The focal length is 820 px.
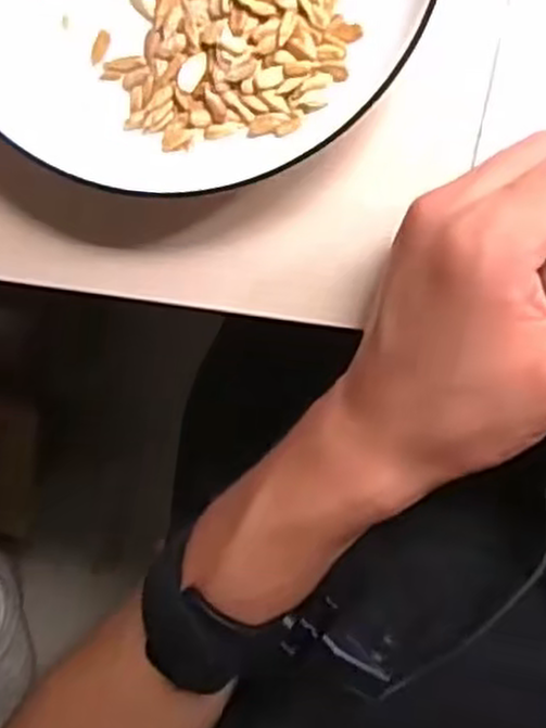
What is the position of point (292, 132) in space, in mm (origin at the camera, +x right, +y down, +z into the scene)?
(7, -81, 281)

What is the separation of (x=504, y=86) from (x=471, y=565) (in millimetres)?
269

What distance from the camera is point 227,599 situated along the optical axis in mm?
305

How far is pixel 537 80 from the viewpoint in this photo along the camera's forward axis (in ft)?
0.92

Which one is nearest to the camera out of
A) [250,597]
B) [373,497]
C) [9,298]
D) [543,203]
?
[543,203]

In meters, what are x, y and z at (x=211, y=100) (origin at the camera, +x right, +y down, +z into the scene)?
(-0.022, -0.093, 0.283)

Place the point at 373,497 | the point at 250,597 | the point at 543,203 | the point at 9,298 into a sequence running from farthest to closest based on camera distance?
the point at 9,298
the point at 250,597
the point at 373,497
the point at 543,203

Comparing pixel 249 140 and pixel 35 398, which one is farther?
pixel 35 398

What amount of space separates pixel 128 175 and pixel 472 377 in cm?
13.7

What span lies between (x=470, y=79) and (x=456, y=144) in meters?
0.02

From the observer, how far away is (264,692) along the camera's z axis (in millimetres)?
363

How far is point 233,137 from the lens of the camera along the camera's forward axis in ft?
0.94

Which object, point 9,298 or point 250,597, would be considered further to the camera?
point 9,298

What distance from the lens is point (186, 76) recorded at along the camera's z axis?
28.4cm

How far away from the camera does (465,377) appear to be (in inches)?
9.42

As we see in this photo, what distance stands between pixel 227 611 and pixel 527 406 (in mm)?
136

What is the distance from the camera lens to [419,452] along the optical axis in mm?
260

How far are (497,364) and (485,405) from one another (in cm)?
1.4

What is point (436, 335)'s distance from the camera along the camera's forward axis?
9.45 inches

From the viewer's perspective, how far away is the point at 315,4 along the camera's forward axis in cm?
27.6

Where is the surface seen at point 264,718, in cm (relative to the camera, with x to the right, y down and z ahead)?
(-0.3, 14.5, 36.2)

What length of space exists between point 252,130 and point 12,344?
0.69 metres

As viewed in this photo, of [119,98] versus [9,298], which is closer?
[119,98]
